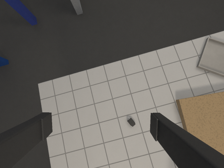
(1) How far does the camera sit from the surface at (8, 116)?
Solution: Approximately 1.047 m.
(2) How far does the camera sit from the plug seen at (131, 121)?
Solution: Approximately 0.364 m.
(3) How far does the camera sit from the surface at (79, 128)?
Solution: Approximately 0.379 m.
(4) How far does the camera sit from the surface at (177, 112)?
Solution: Approximately 0.366 m.
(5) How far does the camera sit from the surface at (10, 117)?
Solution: Approximately 1.044 m.
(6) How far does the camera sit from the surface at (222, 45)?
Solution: Approximately 0.388 m.
